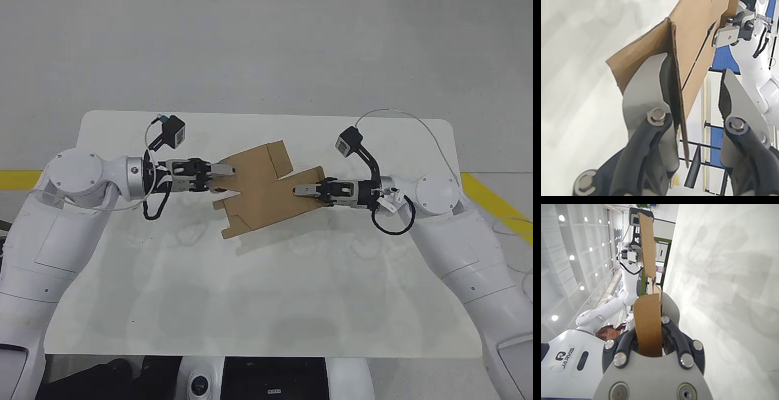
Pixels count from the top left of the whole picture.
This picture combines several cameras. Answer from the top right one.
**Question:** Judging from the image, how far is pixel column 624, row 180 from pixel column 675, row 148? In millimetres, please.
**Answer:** 27 millimetres

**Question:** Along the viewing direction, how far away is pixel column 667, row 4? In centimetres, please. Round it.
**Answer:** 48 centimetres

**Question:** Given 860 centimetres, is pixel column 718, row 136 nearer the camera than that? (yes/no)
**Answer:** yes

